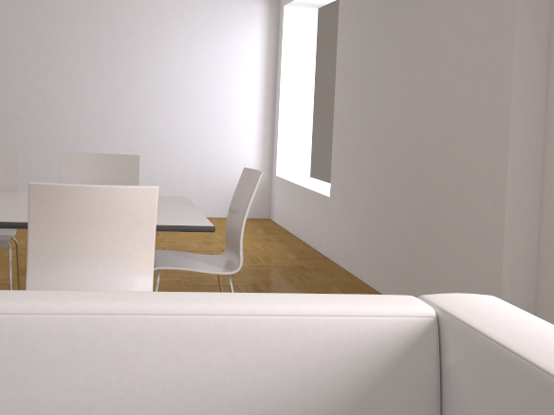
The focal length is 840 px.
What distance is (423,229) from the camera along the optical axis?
5.21 metres

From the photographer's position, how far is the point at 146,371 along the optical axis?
60.2 inches

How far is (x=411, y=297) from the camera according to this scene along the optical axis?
176 cm

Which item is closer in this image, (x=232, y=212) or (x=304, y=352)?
(x=304, y=352)

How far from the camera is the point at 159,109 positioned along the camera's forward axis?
9.45 m

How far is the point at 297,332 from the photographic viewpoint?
62.8 inches

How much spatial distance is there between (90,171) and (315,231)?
311 centimetres

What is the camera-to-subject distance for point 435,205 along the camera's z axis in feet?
16.5

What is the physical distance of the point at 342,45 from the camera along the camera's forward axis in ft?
23.0

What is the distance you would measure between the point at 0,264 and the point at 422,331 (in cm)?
522

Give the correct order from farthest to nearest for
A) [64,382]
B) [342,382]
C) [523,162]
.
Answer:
1. [523,162]
2. [342,382]
3. [64,382]

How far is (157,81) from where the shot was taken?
9.41 meters

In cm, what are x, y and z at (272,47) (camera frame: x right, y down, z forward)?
(-5, -185, 963)

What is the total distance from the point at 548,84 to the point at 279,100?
558cm

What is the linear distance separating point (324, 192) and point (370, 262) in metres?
1.62

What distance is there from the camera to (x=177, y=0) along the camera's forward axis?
934 centimetres

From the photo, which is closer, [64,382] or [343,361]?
[64,382]

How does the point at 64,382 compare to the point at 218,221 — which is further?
the point at 218,221

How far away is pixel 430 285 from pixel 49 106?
5572 mm

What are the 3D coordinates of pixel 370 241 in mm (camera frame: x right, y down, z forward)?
(684, 242, 6216)

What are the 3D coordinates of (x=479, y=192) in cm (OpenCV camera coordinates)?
(106, -8, 445)

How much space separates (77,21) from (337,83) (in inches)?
139

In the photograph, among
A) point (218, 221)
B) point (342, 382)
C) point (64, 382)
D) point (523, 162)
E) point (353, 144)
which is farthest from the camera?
point (218, 221)
